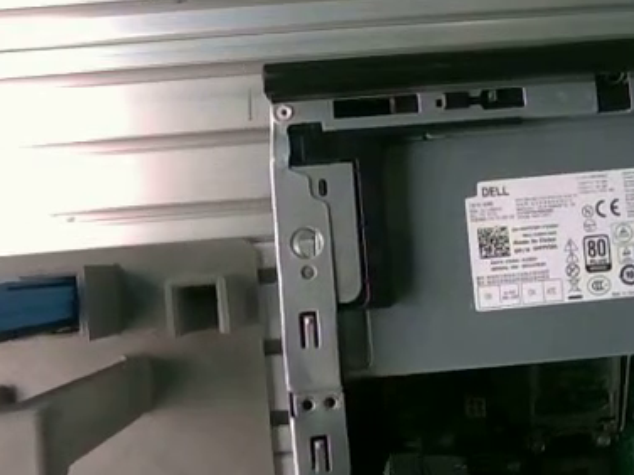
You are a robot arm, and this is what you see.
Distance of the point at (316,290) from the lens? Reply in plain English.

Approximately 20.7 centimeters.

Need depth of the point at (439,10) from the camera. Reply in plain English.

37.8 centimeters, roughly.

How far is the point at (322,266) from where the picture was taken? Reply in plain English.

It's 20.7 centimeters away.

Find the distance between the point at (587,202) and the camera. Reply in plain English.

The camera is 21.4 centimeters from the point at (587,202).

